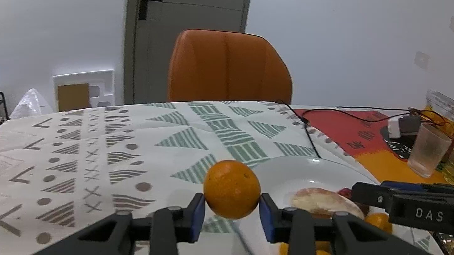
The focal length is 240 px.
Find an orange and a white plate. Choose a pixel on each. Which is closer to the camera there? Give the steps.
Orange: pixel (231, 184), depth ≈ 13.7 cm
White plate: pixel (282, 176), depth ≈ 27.8 cm
Compare the depths: 13.7 < 27.8
Closer: orange
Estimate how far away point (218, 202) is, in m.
0.137
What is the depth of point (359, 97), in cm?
88.9
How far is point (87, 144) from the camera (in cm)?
31.1
